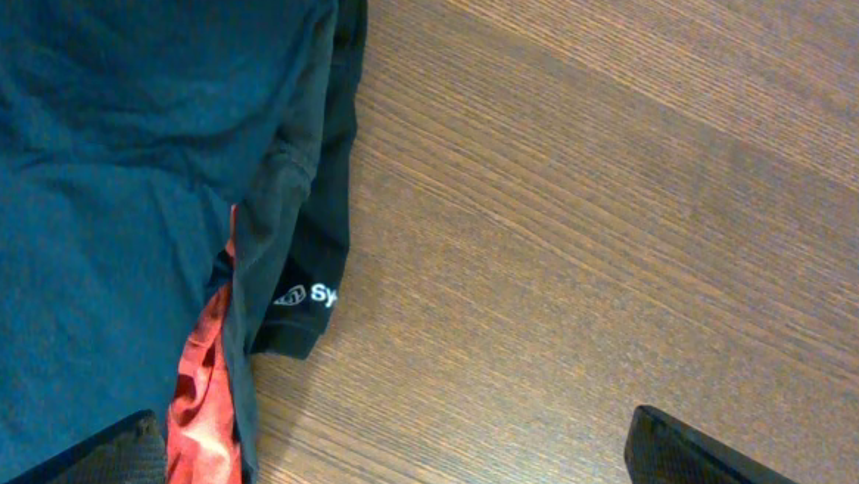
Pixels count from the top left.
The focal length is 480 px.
lateral and vertical fingertip move to the dark navy garment @ (108, 102) = 13 centimeters left / 4 centimeters up.
TCP to the dark navy garment @ (108, 102) along tool axis = 15 centimeters.
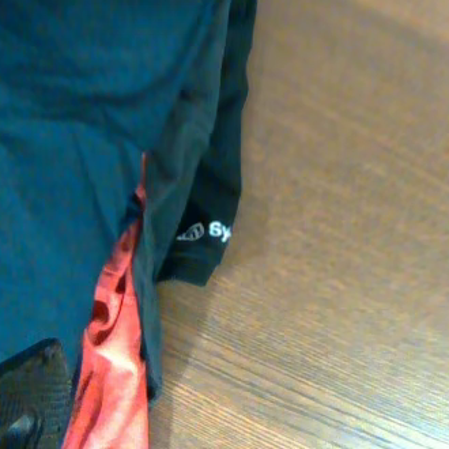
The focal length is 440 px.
lateral and vertical fingertip move to the dark navy garment @ (26, 60) = 13 centimeters left / 4 centimeters up.
TCP to the dark navy garment @ (26, 60) along tool axis = 17 centimeters.
